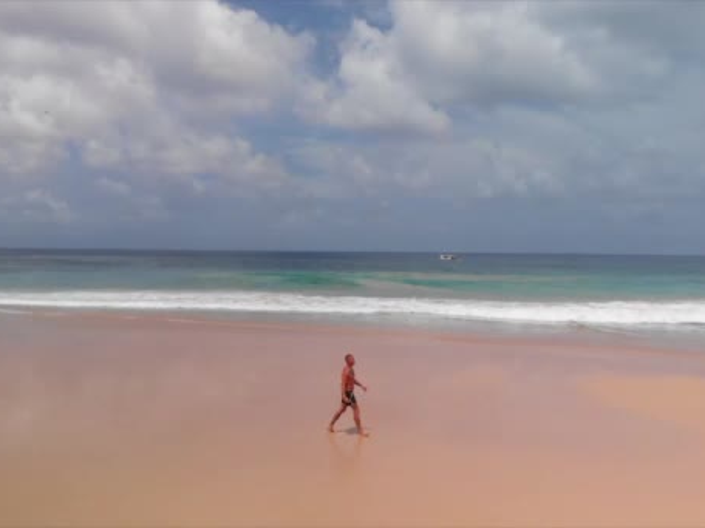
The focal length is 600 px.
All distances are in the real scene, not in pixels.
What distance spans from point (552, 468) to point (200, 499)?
4.31 metres

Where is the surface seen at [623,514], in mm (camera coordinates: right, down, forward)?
(2874, 2668, 6534)

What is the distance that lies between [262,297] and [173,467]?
81.1ft

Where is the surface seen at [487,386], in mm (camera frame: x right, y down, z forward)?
(2581, 2355, 11679)

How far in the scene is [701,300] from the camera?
36000mm

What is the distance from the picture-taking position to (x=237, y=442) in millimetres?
8125

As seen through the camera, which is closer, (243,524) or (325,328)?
(243,524)

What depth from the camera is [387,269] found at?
78043 mm

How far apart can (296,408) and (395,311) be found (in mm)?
16203

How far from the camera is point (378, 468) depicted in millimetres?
7466

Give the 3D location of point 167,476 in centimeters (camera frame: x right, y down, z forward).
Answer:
(-215, 248, 696)

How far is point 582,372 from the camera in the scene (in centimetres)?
1322

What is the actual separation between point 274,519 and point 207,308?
20.7 m

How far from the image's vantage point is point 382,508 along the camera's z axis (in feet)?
21.2

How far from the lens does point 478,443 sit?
8440mm

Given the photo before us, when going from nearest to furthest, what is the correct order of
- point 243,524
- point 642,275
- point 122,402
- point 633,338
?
point 243,524
point 122,402
point 633,338
point 642,275

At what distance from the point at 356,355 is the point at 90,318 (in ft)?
37.7

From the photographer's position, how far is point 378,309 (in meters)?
26.4

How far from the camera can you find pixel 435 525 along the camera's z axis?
616 cm

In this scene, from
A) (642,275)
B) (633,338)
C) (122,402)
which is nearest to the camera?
(122,402)

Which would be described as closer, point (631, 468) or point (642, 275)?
point (631, 468)

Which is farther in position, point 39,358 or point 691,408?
point 39,358

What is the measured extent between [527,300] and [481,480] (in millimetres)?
26679
